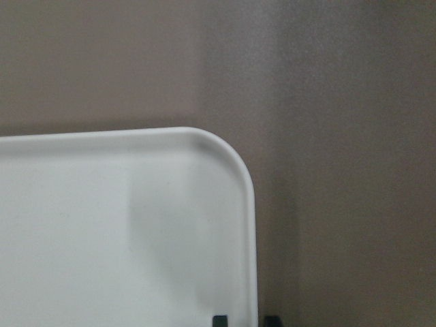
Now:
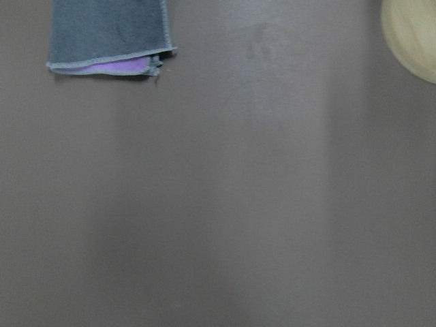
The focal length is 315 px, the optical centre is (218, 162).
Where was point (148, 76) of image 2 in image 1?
out of view
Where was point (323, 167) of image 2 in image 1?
[265, 106]
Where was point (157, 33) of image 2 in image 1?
out of view
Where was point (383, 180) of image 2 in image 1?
[398, 140]
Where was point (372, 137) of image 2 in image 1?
[380, 42]
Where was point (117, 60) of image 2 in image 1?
out of view
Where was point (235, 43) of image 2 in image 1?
out of view
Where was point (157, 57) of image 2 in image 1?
out of view
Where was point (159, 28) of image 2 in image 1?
out of view
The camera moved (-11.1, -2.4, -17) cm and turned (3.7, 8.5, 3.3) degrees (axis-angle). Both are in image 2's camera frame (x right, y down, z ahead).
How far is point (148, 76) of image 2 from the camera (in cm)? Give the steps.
In image 1: out of view, so can't triangulate
Depth by eye ≈ 34.5 cm
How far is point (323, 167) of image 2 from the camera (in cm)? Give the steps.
In image 1: (265, 106)
Lens distortion: small
With the camera's turn undone = (265, 106) rotated by (-3.7, -8.5, -3.3) degrees = (215, 126)
Disparity in x = 215 - 323 = -108 px
Pixels from centre = 215 - 218 = -3 px
Depth = (focal length * move right - pixels from centre * move ahead) / disparity = (315 * (-11.1) - (-3) * (-17)) / (-108) = (-3496.5 - 51) / (-108) = -3547.5 / (-108) = 32.8 cm
